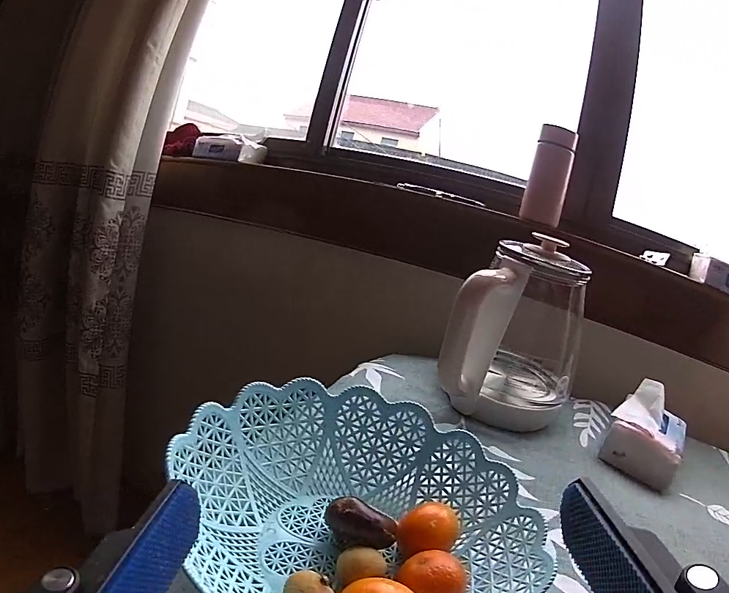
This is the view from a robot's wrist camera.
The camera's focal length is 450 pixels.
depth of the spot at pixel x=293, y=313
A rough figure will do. Approx. 80 centimeters
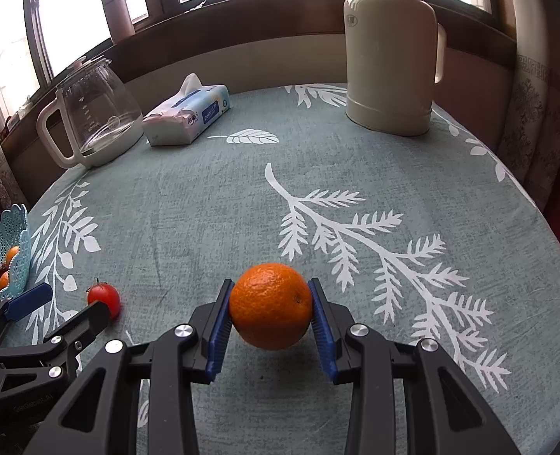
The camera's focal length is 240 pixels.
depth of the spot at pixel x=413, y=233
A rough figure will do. Approx. 16 centimeters
